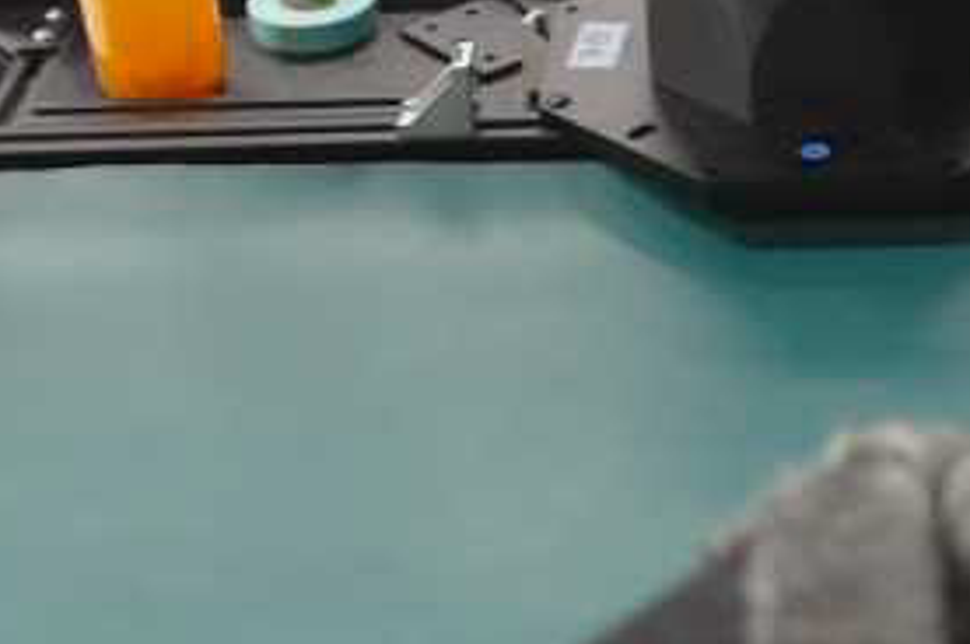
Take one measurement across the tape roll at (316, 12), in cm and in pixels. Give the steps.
Physical size ≈ 4.9 cm
Edge pixels: (246, 15), (376, 15)
Apparent size = 376 - 246 = 130 px
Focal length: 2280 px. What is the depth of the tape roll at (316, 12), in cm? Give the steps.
Depth = focal length * physical size / apparent size = 2280 * 4.9 / 130 = 85.9 cm
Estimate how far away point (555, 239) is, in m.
0.75
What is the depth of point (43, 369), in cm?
69.0
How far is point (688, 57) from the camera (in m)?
0.77
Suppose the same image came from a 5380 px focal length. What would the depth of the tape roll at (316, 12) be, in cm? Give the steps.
Depth = focal length * physical size / apparent size = 5380 * 4.9 / 130 = 202.8 cm
